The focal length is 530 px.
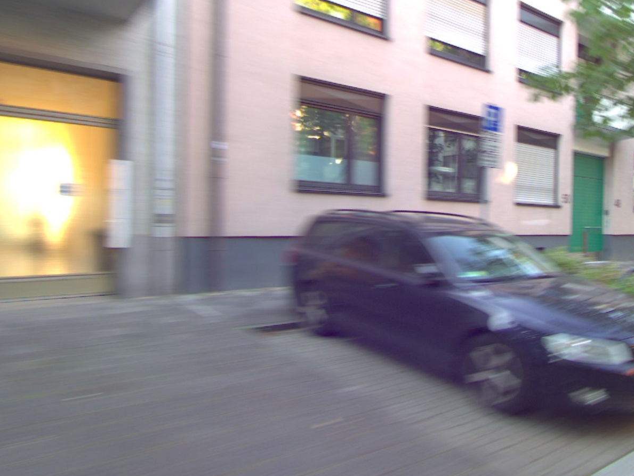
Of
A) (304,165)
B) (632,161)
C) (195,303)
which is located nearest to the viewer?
(195,303)

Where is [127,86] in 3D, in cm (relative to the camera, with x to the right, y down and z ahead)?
(-264, -207, 786)

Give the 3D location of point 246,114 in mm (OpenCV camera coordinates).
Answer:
(-1113, -1921, 8746)

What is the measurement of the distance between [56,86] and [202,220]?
451 centimetres

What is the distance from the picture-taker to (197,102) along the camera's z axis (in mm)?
8307

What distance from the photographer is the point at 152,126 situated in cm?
810

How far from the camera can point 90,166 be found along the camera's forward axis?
7995 millimetres

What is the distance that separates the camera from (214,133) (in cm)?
844

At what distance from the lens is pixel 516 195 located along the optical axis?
1304 cm

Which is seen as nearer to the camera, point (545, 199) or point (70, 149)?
point (70, 149)

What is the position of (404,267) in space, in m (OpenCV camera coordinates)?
(0.87, 0.28, 5.14)

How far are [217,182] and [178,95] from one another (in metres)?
1.37

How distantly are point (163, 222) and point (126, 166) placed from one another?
912 mm

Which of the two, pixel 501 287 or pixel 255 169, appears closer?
pixel 501 287

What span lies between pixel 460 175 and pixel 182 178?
6432 mm

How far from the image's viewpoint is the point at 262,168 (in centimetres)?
895

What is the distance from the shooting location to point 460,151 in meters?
11.8

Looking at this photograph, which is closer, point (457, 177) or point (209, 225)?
point (209, 225)

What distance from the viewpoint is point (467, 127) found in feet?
38.7

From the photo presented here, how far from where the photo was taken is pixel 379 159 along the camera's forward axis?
10539 millimetres

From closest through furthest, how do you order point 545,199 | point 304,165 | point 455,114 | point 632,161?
point 304,165, point 455,114, point 545,199, point 632,161

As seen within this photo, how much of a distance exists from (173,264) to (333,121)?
6.44 meters

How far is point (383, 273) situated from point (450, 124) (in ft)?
23.8
